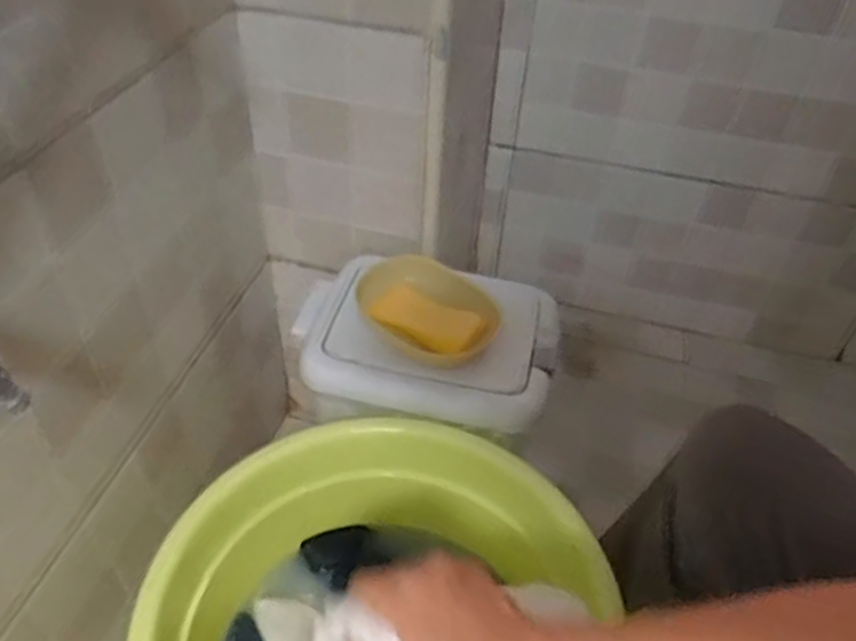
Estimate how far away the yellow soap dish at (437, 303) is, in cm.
69.8
